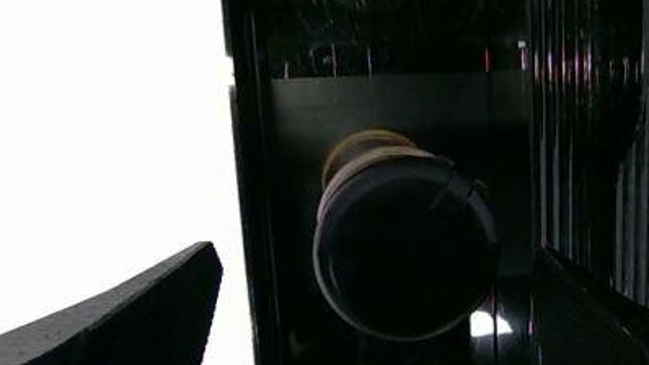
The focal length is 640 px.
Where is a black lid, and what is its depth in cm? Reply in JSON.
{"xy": [405, 245], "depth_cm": 12.3}
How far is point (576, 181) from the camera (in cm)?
23.4
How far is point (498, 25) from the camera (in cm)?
22.4
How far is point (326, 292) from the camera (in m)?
0.13
